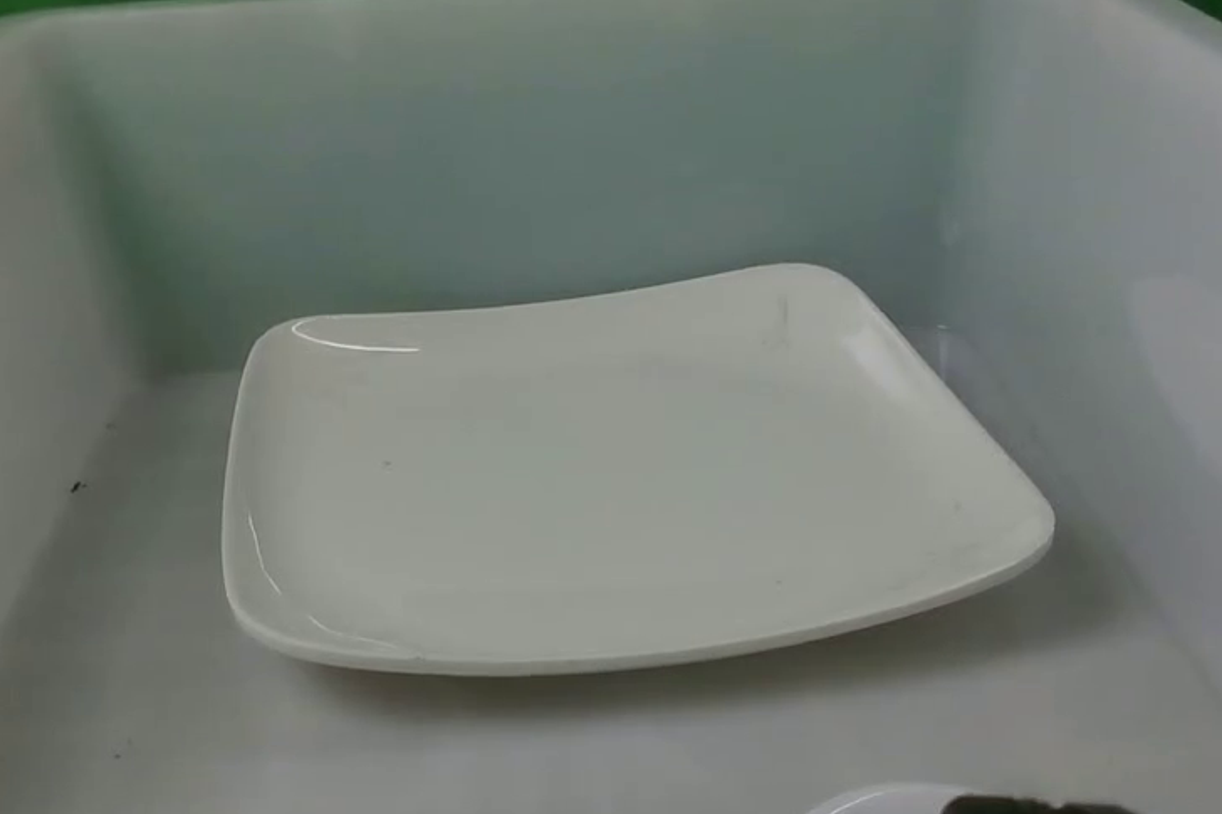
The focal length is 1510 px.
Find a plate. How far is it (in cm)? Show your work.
Location: (673, 472)
Endpoints: (224, 520), (987, 434)
Apparent size = √((987 - 224)² + (520 - 434)²) = 768 px
Physical size ≈ 23.2 cm
Distance = focal length · physical size / apparent size = 1510 · 23.2 / 768 = 45.6 cm
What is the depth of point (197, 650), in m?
0.443
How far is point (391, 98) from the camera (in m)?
0.558
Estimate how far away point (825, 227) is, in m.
0.583
